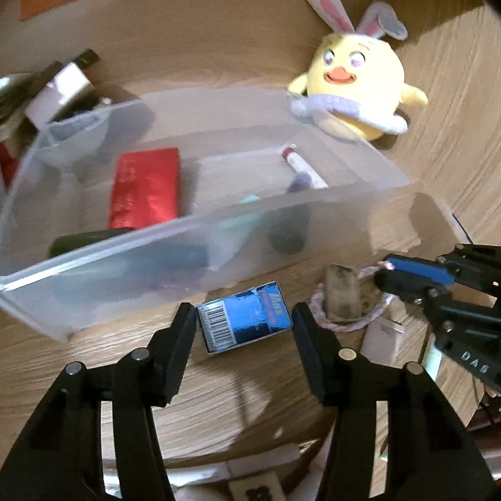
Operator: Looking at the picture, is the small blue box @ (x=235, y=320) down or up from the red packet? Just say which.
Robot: down
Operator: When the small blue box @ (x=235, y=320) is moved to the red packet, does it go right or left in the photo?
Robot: left
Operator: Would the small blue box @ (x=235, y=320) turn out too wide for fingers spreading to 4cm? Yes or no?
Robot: no
